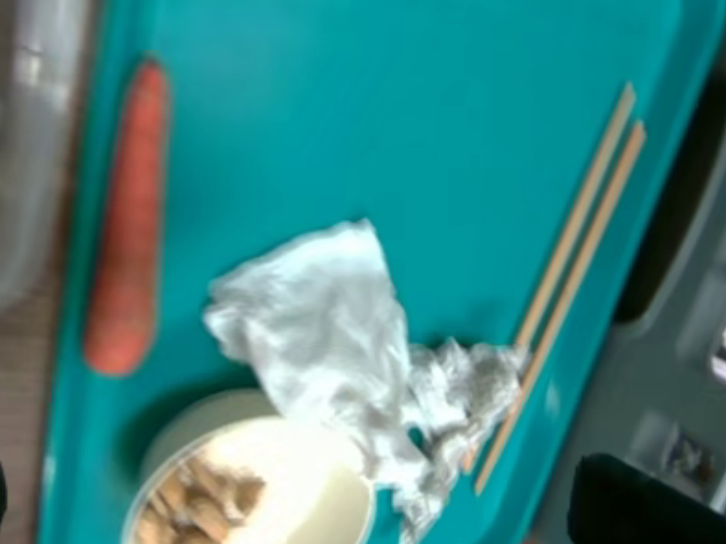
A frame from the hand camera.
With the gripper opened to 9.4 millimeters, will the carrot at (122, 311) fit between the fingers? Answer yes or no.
no
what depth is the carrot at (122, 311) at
The z-distance from the camera to the carrot at (122, 311) is 23.9 centimeters.
